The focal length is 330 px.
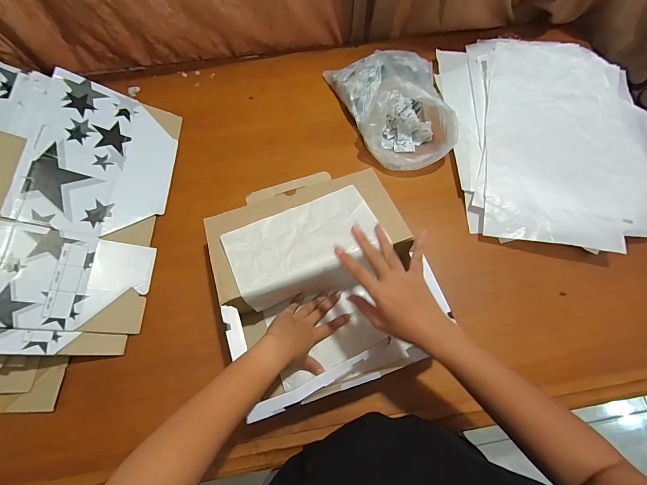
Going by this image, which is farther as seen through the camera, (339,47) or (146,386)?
(339,47)

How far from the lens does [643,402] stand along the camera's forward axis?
3.703 ft

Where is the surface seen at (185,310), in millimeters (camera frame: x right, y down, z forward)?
(-224, 110, 529)

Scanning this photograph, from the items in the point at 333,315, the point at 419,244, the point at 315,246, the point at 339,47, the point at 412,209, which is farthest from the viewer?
the point at 339,47

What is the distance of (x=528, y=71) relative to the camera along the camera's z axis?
0.629 m

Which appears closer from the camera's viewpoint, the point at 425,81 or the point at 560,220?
the point at 560,220

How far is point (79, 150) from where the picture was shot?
0.526m

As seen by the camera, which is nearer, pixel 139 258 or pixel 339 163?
pixel 139 258

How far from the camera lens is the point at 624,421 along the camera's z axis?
3.614 feet

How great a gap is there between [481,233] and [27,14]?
87.9cm

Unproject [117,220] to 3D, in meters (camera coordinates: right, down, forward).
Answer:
(-0.339, -0.036, 0.537)

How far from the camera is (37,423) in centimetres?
45.7

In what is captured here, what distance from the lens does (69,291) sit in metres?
0.475

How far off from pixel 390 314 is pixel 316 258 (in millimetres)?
134

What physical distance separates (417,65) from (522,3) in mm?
306

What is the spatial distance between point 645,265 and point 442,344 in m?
0.457

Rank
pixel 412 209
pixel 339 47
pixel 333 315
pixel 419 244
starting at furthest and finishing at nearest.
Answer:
pixel 339 47, pixel 412 209, pixel 333 315, pixel 419 244

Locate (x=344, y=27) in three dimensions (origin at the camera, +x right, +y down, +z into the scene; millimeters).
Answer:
(45, -455, 688)

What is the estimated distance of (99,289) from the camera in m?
0.496

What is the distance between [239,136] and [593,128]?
667 mm

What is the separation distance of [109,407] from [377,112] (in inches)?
24.49

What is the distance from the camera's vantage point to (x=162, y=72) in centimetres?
70.7

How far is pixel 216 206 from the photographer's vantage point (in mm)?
600
